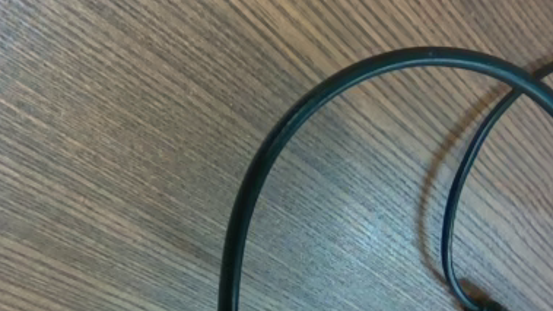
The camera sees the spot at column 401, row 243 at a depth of 17.8 cm.
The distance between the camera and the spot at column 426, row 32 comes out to 15.3 cm.
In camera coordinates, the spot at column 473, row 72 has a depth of 16.4 cm.
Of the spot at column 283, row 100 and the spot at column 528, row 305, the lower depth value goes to the spot at column 283, row 100.
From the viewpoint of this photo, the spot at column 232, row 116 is 13.9 cm away.
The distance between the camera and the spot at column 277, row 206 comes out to 15.5 cm.
